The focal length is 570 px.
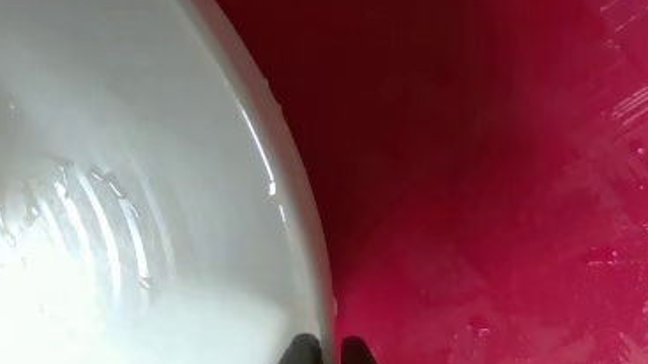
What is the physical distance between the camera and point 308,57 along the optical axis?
0.302 feet

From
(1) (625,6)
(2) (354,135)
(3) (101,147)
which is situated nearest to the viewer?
(1) (625,6)

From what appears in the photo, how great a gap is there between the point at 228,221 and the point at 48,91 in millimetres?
46

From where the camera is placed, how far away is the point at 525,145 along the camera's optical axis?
85 millimetres

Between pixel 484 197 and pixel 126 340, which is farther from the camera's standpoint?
pixel 126 340

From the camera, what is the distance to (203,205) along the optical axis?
4.37 inches

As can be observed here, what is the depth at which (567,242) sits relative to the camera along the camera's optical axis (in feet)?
0.290

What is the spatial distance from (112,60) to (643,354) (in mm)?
104

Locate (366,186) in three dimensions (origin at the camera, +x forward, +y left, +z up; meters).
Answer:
(0.097, -0.007, -0.001)

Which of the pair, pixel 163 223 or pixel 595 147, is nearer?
pixel 595 147

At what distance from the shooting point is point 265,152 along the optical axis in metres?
0.101

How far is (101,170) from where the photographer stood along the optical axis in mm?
118

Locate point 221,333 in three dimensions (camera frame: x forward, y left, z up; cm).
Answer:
(12.2, 2.2, -3.2)

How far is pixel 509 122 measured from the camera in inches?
3.32

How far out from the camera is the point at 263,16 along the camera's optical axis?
0.092 m

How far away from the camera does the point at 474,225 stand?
93 millimetres

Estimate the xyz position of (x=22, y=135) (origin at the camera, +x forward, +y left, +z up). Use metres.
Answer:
(0.123, 0.065, 0.010)

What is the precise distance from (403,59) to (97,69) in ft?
0.194

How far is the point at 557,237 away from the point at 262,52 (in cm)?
5.6

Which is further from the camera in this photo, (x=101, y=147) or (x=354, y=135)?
(x=101, y=147)

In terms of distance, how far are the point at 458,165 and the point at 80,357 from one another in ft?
0.353

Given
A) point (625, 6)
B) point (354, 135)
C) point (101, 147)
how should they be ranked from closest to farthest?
point (625, 6) → point (354, 135) → point (101, 147)

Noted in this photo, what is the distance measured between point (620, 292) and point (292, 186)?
0.182ft
